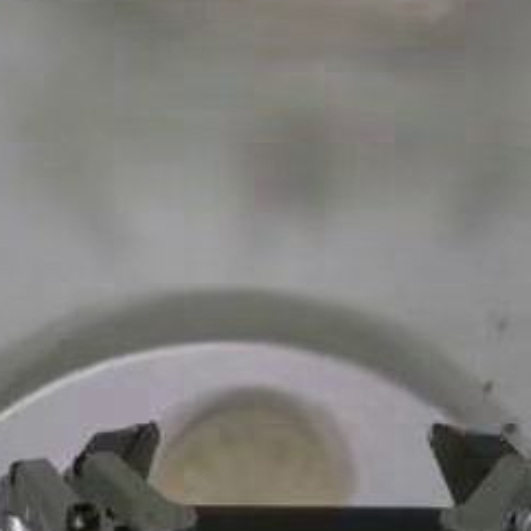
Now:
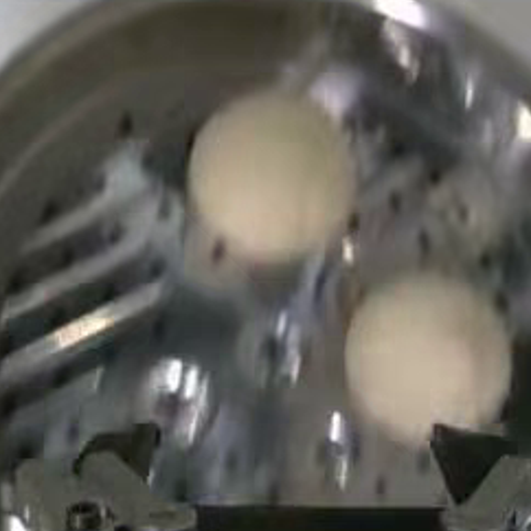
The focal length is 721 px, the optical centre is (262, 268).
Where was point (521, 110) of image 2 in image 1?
out of view
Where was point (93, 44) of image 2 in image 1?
out of view
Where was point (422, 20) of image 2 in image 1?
out of view
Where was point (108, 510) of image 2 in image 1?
on the gripper
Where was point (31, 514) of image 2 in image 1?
on the gripper
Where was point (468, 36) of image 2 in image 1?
out of view
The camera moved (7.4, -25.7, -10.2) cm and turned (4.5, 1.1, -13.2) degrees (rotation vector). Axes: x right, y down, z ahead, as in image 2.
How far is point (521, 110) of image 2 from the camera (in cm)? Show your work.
Match in image 1: out of view, so can't triangulate
Depth ≈ 30.4 cm
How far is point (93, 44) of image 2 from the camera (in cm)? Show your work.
Match in image 1: out of view, so can't triangulate
Depth ≈ 27.8 cm
